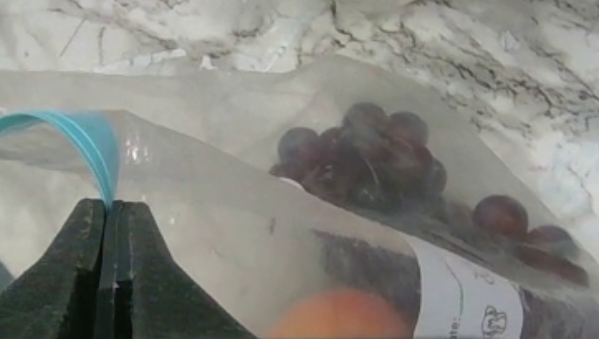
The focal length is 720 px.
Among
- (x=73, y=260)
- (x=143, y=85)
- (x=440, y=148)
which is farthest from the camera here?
(x=143, y=85)

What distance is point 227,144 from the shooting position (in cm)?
38.5

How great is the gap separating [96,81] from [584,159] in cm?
26.5

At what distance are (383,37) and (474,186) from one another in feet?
0.313

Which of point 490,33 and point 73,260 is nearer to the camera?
point 73,260

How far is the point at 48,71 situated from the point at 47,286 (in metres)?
0.382

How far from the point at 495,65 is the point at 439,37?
3.1cm

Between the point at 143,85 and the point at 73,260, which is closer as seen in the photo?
the point at 73,260

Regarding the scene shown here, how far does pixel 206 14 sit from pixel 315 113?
0.323ft

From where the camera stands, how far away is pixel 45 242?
42.0cm

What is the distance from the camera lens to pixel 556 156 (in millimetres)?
366

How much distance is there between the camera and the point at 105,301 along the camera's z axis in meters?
0.093

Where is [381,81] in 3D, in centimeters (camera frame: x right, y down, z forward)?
(4.1, -4.6, 38.8)

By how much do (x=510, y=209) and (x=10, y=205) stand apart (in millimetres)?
285

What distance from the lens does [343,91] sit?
0.388m

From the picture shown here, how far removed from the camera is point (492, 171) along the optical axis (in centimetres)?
36.4

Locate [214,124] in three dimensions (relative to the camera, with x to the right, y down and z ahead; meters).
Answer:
(-0.048, -0.025, 0.395)

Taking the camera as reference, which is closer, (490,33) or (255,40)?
(490,33)

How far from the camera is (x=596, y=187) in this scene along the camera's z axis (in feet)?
1.180

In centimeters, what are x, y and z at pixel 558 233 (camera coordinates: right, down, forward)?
(11.0, 2.8, 34.7)

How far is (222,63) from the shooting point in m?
0.416

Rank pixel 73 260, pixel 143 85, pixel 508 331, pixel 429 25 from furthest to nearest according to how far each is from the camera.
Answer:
pixel 143 85 > pixel 429 25 > pixel 508 331 > pixel 73 260

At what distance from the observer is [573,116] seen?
368 mm
